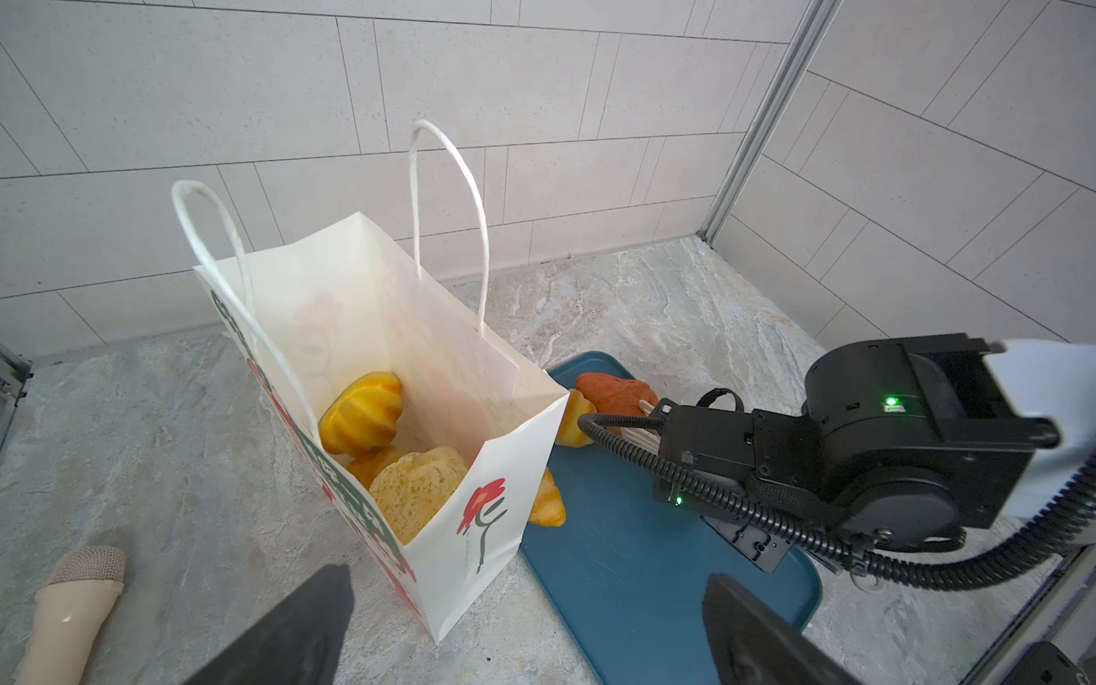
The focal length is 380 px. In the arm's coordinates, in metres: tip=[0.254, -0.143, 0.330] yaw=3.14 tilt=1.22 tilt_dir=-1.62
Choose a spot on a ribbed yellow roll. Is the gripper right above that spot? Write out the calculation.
Ribbed yellow roll: at (361, 412)
Spot straight below the gripper: below the image
Gap right in the image ≈ -0.132 m
Gap up in the image ≈ 0.197 m
Image right, in the arm's axes = (cos(yaw), sin(yaw)) = (cos(3.14), sin(3.14)) = (-1.000, 0.002)
Image up, in the arm's axes = (-sin(yaw), cos(yaw)) = (-0.002, -1.000)
Move = gap right × image right + gap up × image up = -0.132 × (-1.000, 0.002) + 0.197 × (-0.002, -1.000) = (0.132, -0.197) m
New position = tip + move = (0.254, -0.143) + (0.132, -0.197) = (0.386, -0.340) m
Distance to move = √(0.132² + (-0.197)²) = 0.237 m
Lined up (within 0.02 m)? 0.237 ≥ 0.02, so no
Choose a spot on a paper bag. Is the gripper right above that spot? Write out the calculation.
Paper bag: at (355, 309)
Spot straight below the gripper: below the image
Gap right in the image ≈ -0.130 m
Gap up in the image ≈ 0.230 m
Image right, in the arm's axes = (cos(yaw), sin(yaw)) = (cos(3.14), sin(3.14)) = (-1.000, 0.002)
Image up, in the arm's axes = (-sin(yaw), cos(yaw)) = (-0.002, -1.000)
Move = gap right × image right + gap up × image up = -0.130 × (-1.000, 0.002) + 0.230 × (-0.002, -1.000) = (0.130, -0.230) m
New position = tip + move = (0.254, -0.143) + (0.130, -0.230) = (0.384, -0.373) m
Distance to move = √(0.130² + (-0.230)²) = 0.264 m
Lined up (within 0.02 m)? 0.264 ≥ 0.02, so no
